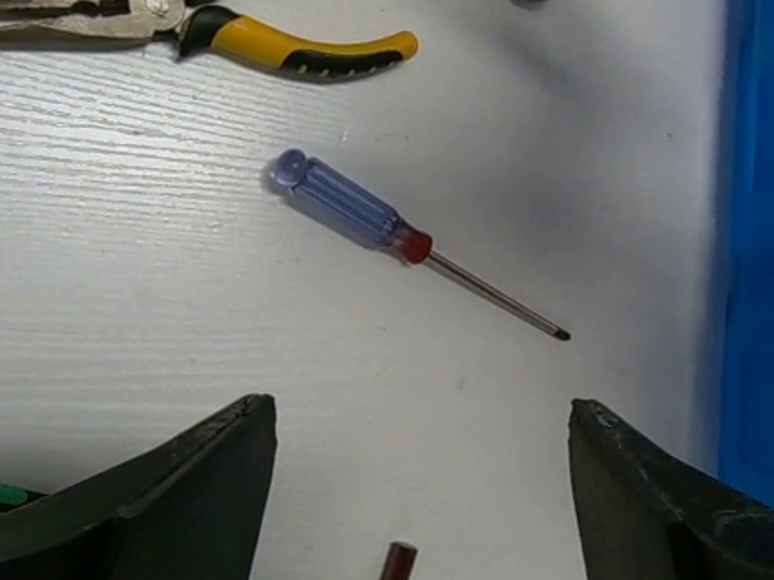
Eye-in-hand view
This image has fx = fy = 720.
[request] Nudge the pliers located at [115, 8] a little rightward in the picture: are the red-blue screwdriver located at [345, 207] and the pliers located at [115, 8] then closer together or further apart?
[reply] closer together
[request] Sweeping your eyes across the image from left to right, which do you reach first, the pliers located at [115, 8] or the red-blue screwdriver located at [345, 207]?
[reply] the pliers
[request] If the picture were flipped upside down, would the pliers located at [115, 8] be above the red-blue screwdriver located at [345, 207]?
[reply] no
